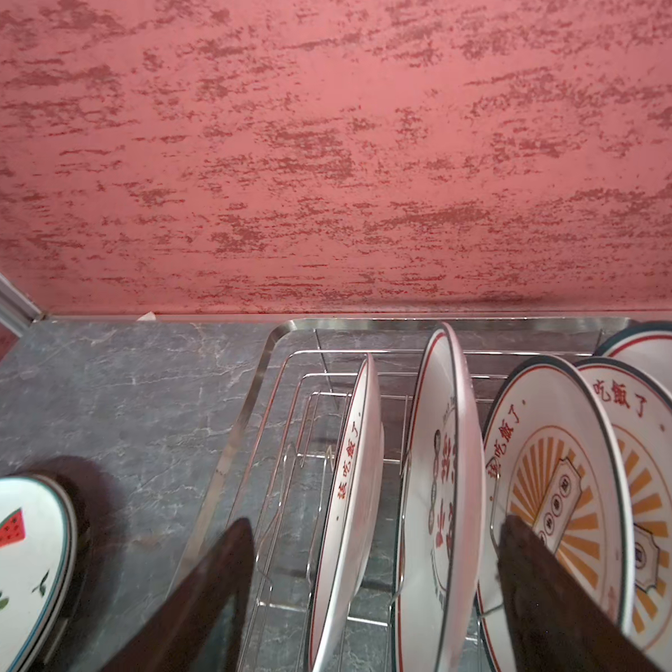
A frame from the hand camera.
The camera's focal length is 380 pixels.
Query: What depth direction, closer to the camera or farther from it, takes the cream plate at (554,474) to the dish rack at (297,400)?
Result: Farther.
Query: In this wrist photo, which way must the cream plate at (554,474) be shifted sideways to sit at the horizontal centre?
Result: Left.
Query: The dish rack at (297,400): which way does the cream plate at (554,474) have to move to get there, right or left?
Result: Left.
